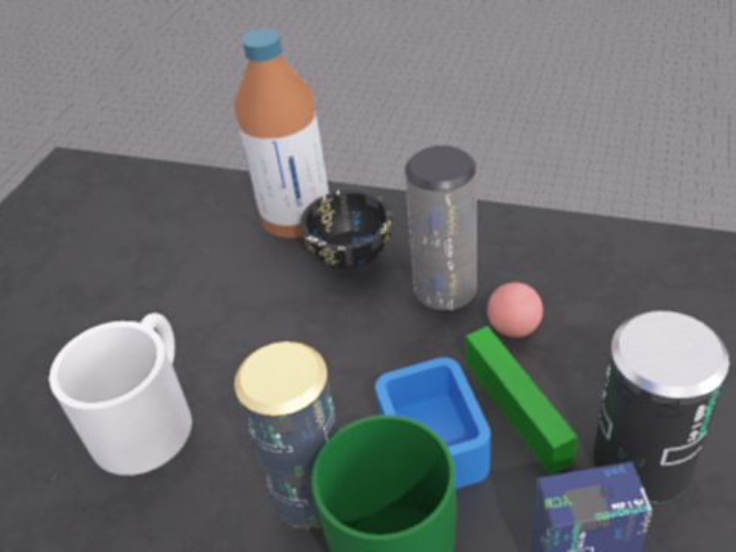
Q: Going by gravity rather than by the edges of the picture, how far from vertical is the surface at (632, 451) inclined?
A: 0°
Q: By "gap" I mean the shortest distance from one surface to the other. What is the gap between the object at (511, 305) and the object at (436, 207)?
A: 2 cm
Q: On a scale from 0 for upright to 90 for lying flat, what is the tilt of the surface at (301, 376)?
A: 90°
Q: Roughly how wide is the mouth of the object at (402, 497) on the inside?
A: 7 cm
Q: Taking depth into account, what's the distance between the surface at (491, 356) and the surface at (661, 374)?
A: 16 cm
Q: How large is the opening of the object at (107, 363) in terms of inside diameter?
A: 7 cm
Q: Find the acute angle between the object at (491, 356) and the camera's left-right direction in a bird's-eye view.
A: 65°
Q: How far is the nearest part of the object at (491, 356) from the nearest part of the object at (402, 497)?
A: 8 cm
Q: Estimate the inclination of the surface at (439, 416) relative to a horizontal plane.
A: 0°
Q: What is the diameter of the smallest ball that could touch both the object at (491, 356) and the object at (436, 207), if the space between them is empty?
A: 5 cm
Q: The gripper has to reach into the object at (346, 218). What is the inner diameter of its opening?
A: 7 cm
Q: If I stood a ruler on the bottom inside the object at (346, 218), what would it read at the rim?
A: 3 cm
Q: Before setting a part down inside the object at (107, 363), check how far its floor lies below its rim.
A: 8 cm
